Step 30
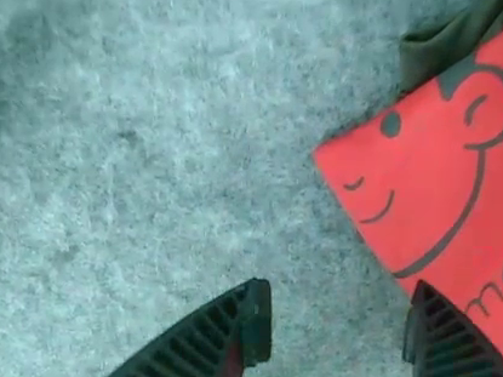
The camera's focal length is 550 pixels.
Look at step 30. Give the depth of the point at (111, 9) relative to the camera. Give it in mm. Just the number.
205

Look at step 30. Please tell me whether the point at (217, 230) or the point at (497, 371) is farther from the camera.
point at (217, 230)

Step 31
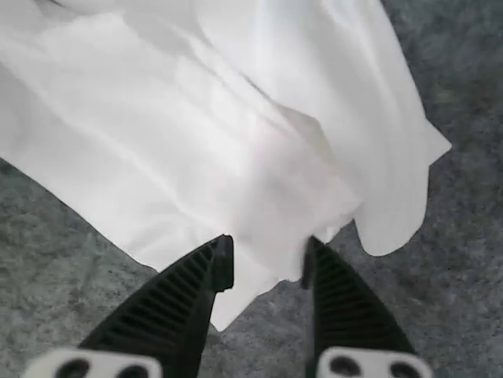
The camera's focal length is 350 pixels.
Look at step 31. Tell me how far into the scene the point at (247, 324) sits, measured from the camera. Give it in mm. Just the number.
189

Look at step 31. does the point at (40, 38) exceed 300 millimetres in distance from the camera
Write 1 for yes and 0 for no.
0

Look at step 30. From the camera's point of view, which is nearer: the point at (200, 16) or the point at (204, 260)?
point at (200, 16)

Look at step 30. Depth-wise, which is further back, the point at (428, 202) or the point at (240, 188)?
point at (240, 188)

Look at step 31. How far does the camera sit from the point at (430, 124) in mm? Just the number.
153

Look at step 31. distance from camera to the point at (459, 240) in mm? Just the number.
173

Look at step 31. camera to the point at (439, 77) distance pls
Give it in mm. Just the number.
146

